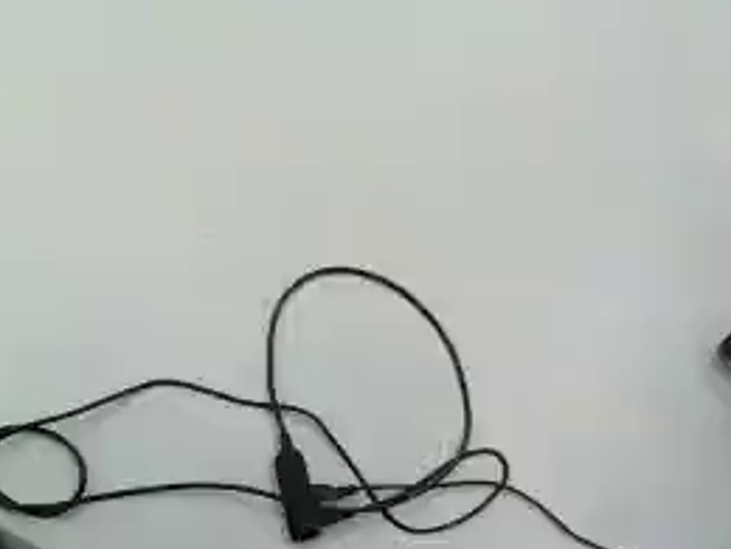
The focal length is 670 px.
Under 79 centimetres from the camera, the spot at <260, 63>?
no
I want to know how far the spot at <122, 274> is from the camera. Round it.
101 centimetres
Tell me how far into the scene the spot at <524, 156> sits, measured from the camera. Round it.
111 centimetres
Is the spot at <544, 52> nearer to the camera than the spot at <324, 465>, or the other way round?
the spot at <324, 465>
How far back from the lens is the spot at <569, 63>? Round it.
118 centimetres
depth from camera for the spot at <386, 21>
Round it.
119 centimetres
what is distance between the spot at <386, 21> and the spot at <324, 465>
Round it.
70 centimetres
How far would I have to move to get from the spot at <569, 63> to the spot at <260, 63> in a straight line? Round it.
48 centimetres
